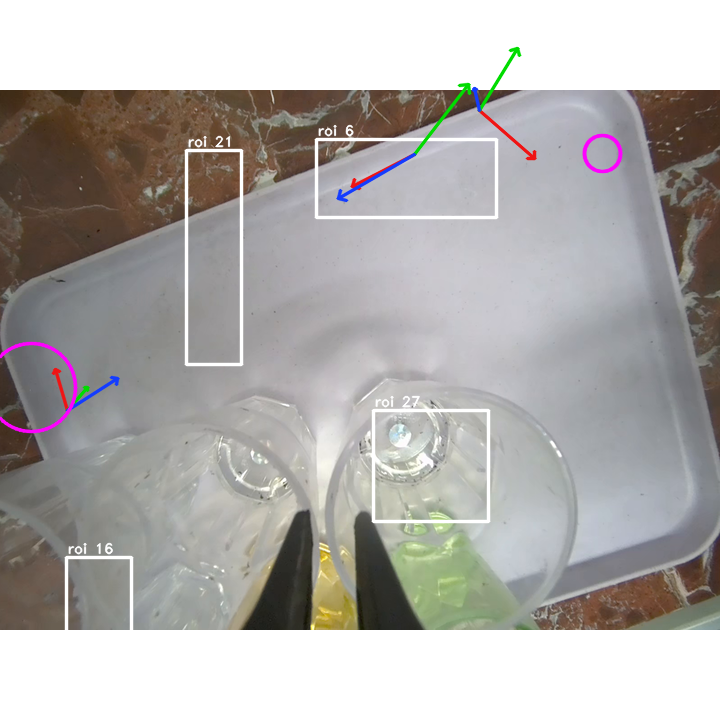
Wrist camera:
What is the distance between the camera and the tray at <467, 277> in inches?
Along the camera's viewing axis, the tray at <467, 277> is 7 in out.
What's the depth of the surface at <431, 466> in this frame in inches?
The distance between the lens and the surface at <431, 466> is 7 in.
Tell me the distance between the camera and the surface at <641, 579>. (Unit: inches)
The photo places the surface at <641, 579> at a depth of 8 in.
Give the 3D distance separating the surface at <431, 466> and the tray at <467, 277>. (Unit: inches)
The tray at <467, 277> lies at a distance from the surface at <431, 466> of about 4 in.
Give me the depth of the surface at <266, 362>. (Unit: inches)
From the lens, the surface at <266, 362> is about 7 in away.
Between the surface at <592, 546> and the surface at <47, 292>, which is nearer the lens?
From the camera's viewpoint, the closer of the surface at <47, 292> and the surface at <592, 546> is the surface at <47, 292>.
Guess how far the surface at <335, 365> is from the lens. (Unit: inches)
Along the camera's viewing axis, the surface at <335, 365> is 7 in out.
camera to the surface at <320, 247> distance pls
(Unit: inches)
Looking through the camera, the surface at <320, 247> is about 7 in away.
